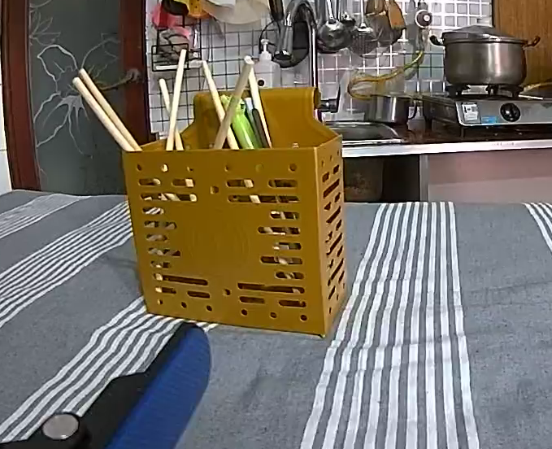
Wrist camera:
estimated 3D distance, the yellow slotted utensil holder at x=241, y=226 to the pot at x=485, y=59 ... 1.1 m
3D dist the point at x=24, y=403 to the point at x=505, y=39 ... 1.3 m
the point at x=75, y=46 / the point at x=119, y=436 distance ... 1.9 m
3D dist the point at x=98, y=80 to the point at x=436, y=110 ... 1.2 m
the yellow slotted utensil holder at x=241, y=226 depth from viewpoint ... 0.3 m
